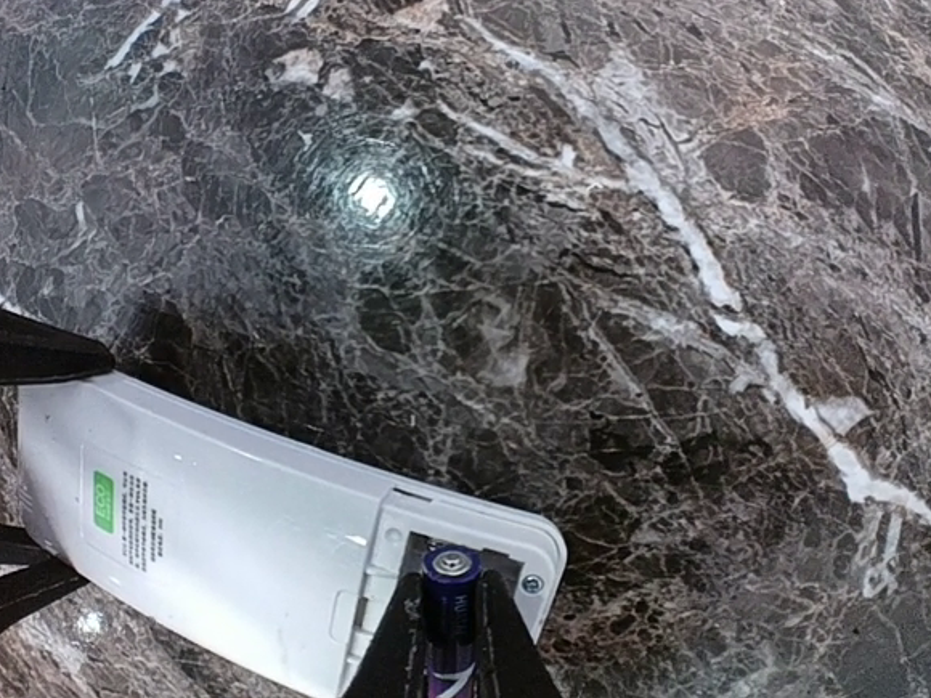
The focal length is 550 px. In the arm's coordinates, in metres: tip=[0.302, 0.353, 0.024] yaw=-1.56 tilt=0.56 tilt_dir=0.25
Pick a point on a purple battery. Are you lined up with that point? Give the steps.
Purple battery: pixel (451, 575)
Spot straight below the gripper: (452, 595)
Error right in the picture ≈ 0.001 m
Error up in the picture ≈ 0.008 m
Picture right, in the arm's axes = (cos(yaw), sin(yaw)) = (cos(-1.56), sin(-1.56)) = (0.011, -1.000)
Picture up, in the arm's axes = (-sin(yaw), cos(yaw)) = (1.000, 0.011)
Move = error right * picture right + error up * picture up = 0.001 * (0.011, -1.000) + 0.008 * (1.000, 0.011) = (0.008, -0.001) m
Target = tip + move = (0.302, 0.353) + (0.008, -0.001) = (0.310, 0.352) m
Distance to move = sqrt(0.008^2 + (-0.001)^2) = 0.008 m
Lined up (within 0.02 m)? 0.008 < 0.02, so yes
